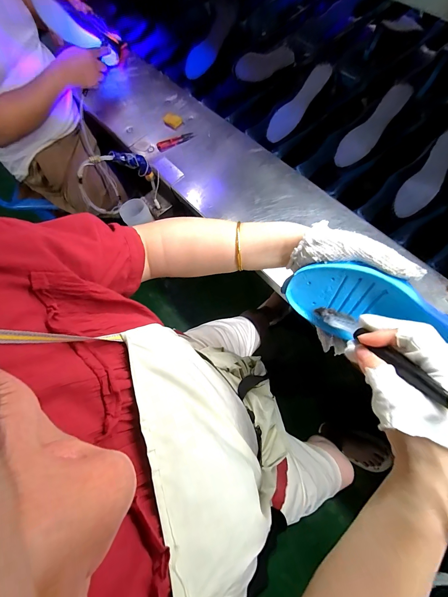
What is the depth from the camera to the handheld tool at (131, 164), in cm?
65.3
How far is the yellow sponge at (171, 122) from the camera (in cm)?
76.3
